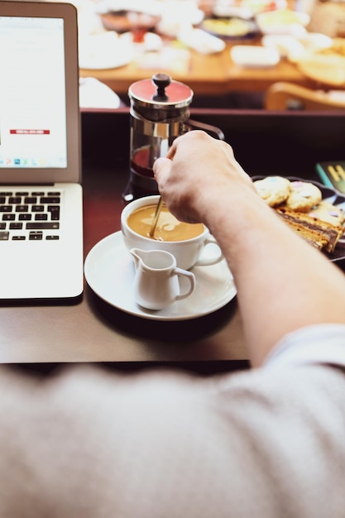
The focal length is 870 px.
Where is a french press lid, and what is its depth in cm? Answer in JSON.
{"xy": [160, 98], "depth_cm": 102.6}
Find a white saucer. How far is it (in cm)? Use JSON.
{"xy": [121, 279], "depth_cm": 94.1}
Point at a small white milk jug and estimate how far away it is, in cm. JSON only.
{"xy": [158, 279], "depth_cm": 88.1}
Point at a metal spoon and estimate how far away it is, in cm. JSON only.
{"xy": [155, 217], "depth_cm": 96.2}
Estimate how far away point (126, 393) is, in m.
0.572
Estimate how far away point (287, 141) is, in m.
1.195
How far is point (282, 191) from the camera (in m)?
1.061
